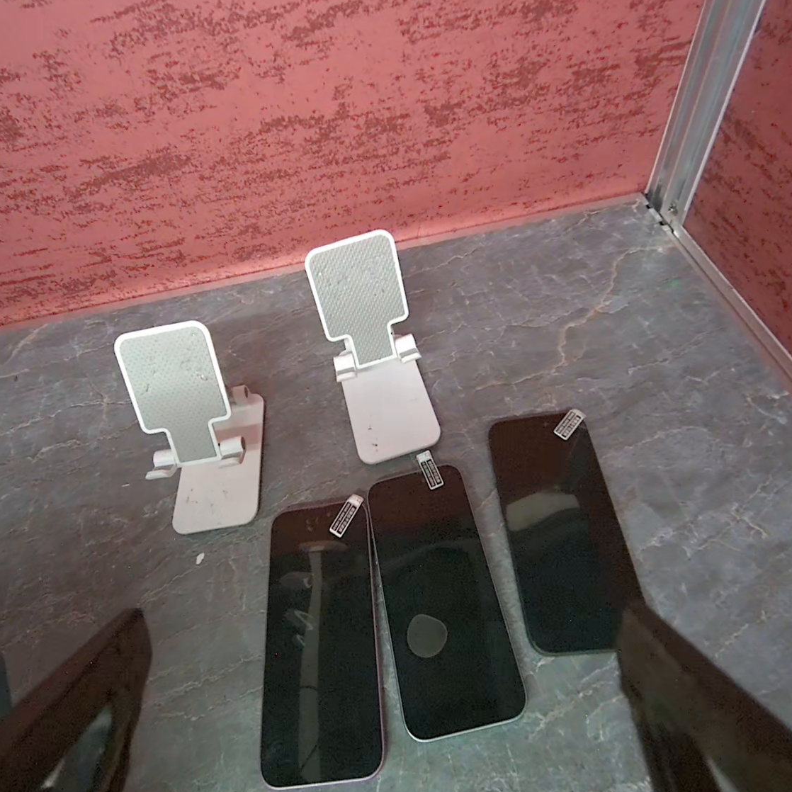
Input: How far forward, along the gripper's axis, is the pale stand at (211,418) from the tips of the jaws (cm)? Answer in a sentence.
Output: Ignoring sideways offset, the pale stand at (211,418) is ahead of the fingertips along the tool axis by 22 cm.
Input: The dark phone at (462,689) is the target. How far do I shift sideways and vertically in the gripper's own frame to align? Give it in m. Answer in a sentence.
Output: The sideways and vertical offset from the gripper's axis to the dark phone at (462,689) is 0.05 m to the right and 0.19 m down.
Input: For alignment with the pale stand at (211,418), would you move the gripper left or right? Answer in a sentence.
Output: To bring the tool in line with the pale stand at (211,418), nudge it left.
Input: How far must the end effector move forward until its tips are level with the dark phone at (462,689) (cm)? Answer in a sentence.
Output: Depth-wise, along the approach, the dark phone at (462,689) lies in front of the fingers by 11 cm.
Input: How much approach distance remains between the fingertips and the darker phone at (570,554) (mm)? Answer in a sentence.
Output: In the gripper's forward direction, the gap from the tips to the darker phone at (570,554) measures 164 mm.
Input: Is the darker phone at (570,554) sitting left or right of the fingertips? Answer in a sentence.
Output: With the gripper as reference, the darker phone at (570,554) sits to the right.
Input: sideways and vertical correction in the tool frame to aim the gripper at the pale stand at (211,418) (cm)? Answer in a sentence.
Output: The alignment correction needed for the pale stand at (211,418) in the tool frame is 12 cm to the left and 9 cm down.
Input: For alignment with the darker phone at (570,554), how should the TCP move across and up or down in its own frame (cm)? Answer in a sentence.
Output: The in-plane displacement from the gripper axis to the darker phone at (570,554) amounts to 12 cm to the right and 15 cm down.
